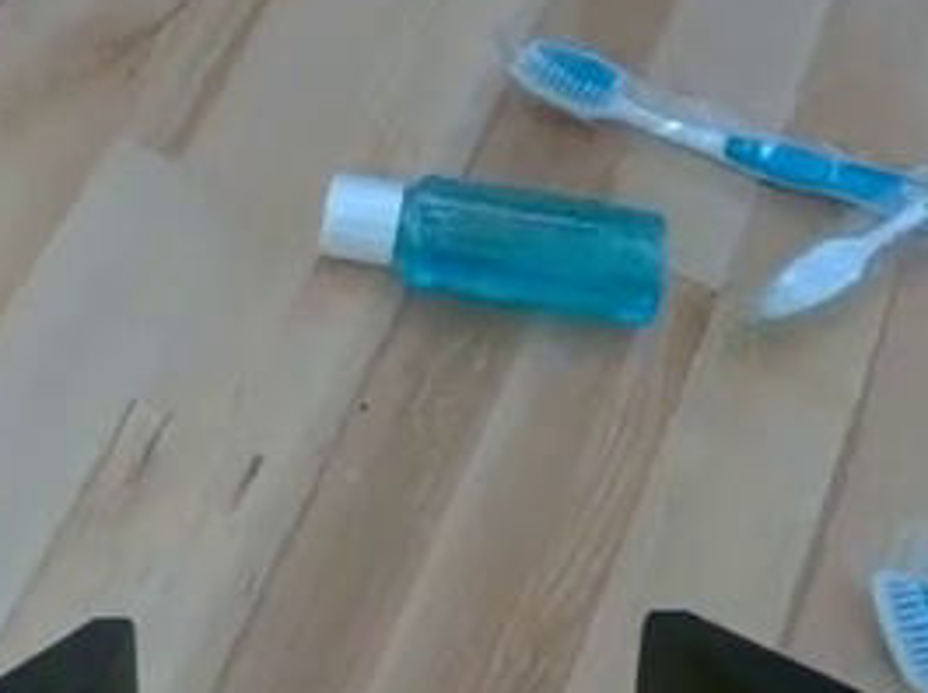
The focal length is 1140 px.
### Which appears later when sweeping across the photo from right to left, the blue translucent bottle at <537, 250> or the white cap at <365, 197>?
The white cap

### Which horizontal direction in the image must a gripper holding the blue translucent bottle at <537, 250> go to deliver it to the white cap at <365, 197>, left or right?
Left

